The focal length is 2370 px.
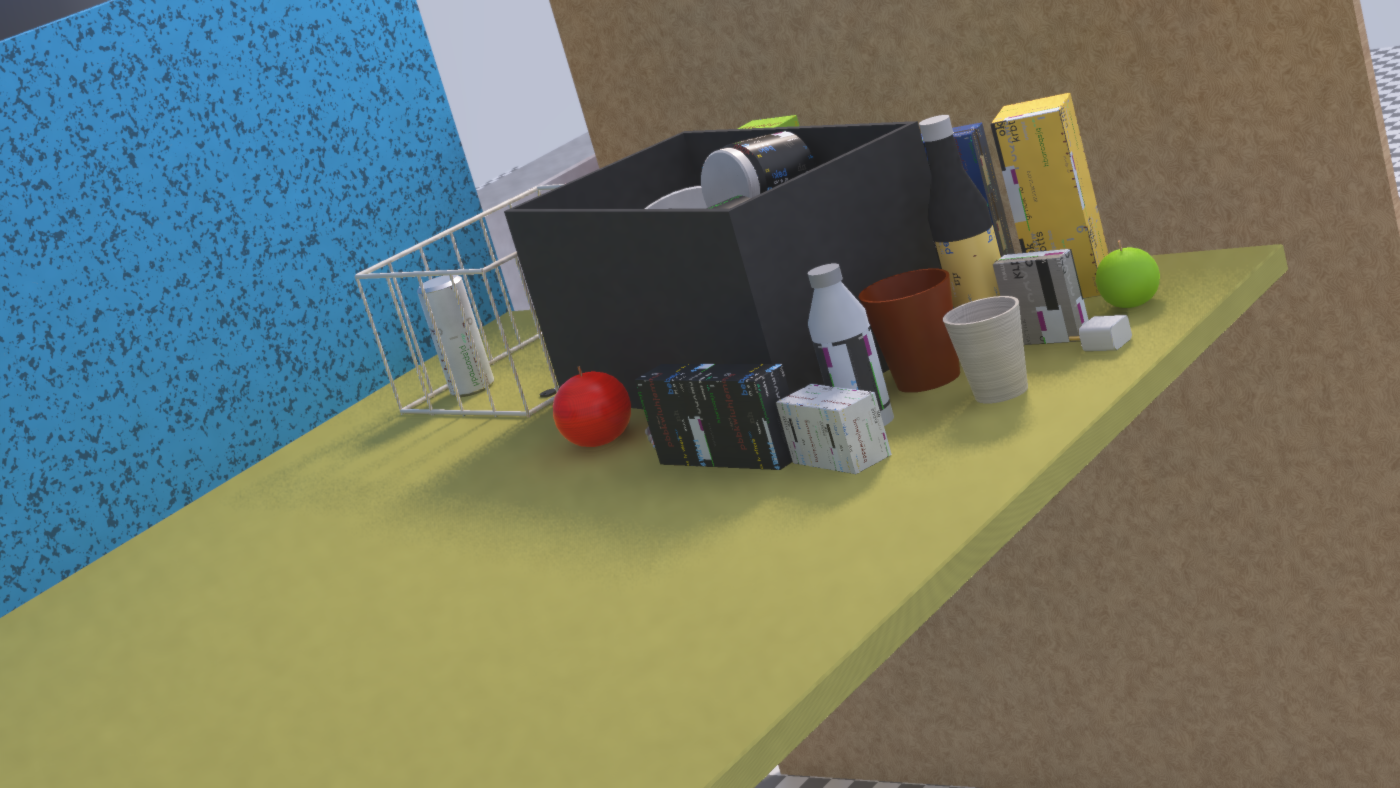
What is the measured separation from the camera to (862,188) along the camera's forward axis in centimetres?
233.7

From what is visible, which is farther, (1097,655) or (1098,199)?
(1097,655)

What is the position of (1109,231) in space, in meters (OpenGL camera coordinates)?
(0.489, 0.194, -2.834)

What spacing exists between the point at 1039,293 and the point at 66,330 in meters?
1.016

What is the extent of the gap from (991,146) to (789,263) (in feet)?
2.213

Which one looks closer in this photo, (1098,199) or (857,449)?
(857,449)

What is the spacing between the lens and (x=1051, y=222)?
239.6 centimetres

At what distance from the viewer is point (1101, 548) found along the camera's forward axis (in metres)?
3.025

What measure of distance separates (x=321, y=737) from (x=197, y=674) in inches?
10.24

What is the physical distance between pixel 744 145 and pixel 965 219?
0.270m

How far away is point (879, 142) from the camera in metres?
2.347

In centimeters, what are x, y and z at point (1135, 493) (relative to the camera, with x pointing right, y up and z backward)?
(54.4, -12.4, -296.2)

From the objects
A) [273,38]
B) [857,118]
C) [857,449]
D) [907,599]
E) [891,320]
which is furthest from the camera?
[857,118]

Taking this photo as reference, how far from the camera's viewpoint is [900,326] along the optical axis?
2252mm

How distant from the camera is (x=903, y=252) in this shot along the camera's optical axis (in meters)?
2.376

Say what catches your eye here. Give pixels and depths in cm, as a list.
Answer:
- box (1050,183): 238.2 cm

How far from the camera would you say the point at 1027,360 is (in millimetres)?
2281

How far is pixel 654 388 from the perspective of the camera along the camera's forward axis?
7.387ft
